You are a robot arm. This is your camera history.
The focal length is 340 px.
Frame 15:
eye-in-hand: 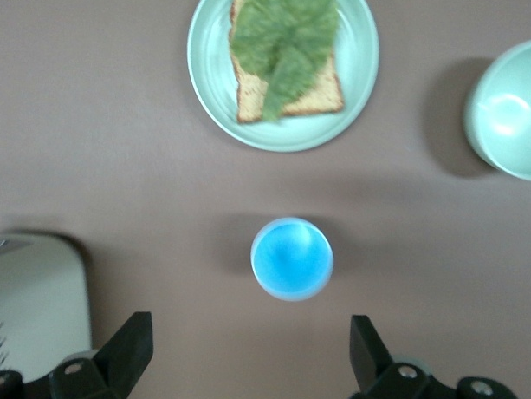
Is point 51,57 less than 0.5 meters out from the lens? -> yes
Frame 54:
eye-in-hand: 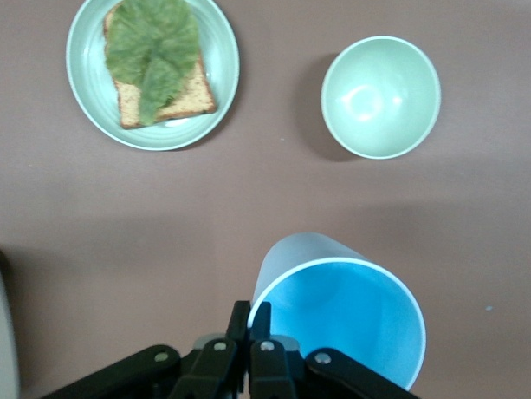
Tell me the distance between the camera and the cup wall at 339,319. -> about 0.20 meters
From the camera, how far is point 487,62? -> about 0.43 meters
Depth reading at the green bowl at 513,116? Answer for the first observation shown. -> about 0.37 meters
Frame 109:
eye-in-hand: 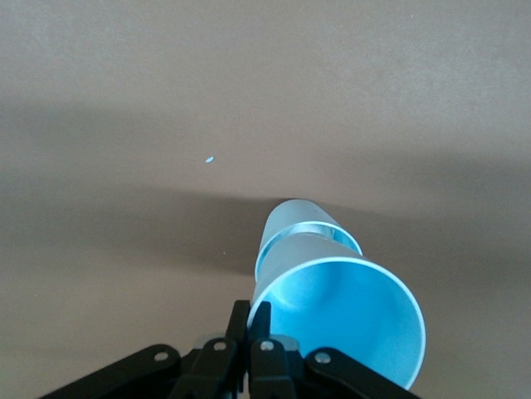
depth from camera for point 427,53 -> about 0.27 meters
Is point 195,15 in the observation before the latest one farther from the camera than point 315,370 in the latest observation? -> yes
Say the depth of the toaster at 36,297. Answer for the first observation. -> about 0.31 meters
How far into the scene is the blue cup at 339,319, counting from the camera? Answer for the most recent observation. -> about 0.20 meters
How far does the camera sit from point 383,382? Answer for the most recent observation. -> about 0.10 meters
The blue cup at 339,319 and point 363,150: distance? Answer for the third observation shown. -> about 0.15 meters
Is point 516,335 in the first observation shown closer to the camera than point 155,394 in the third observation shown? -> no
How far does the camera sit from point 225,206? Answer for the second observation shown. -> about 0.44 meters
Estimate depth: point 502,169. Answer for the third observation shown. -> about 0.30 meters
